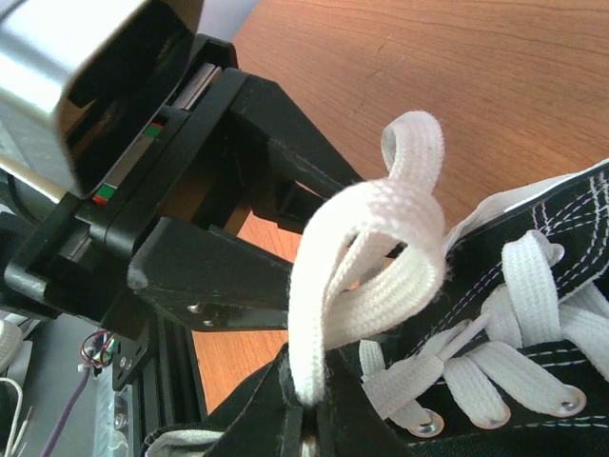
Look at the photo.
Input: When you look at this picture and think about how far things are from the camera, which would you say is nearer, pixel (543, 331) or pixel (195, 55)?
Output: Pixel (543, 331)
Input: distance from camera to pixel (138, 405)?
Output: 32.5 cm
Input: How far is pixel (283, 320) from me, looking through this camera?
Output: 12.6 cm
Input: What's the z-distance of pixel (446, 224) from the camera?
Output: 18.1 cm
